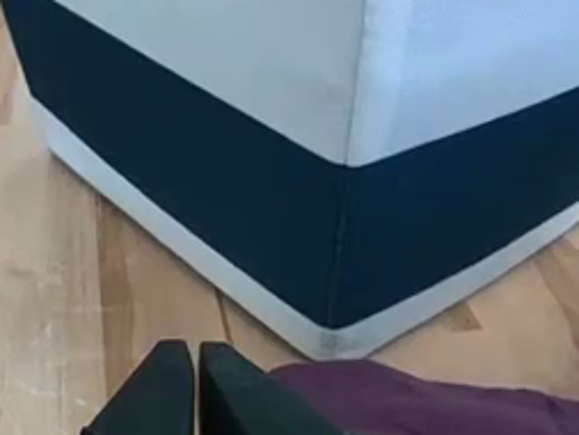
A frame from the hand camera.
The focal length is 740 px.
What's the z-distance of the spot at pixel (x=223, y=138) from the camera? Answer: Approximately 22.7 cm.
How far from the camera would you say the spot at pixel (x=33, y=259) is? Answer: Looks like 30.1 cm.
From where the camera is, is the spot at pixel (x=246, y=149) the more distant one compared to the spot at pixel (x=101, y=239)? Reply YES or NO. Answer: NO
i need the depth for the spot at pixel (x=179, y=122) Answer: About 24.3 cm from the camera.
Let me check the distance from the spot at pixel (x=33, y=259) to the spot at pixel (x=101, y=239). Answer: They're about 3.1 cm apart.
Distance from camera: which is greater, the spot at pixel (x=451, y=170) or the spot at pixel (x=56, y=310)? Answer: The spot at pixel (x=56, y=310) is the farther one.
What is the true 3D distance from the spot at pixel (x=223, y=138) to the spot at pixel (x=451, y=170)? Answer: 6.5 cm
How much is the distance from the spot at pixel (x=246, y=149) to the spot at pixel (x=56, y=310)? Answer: Roughly 11.0 cm in a straight line.
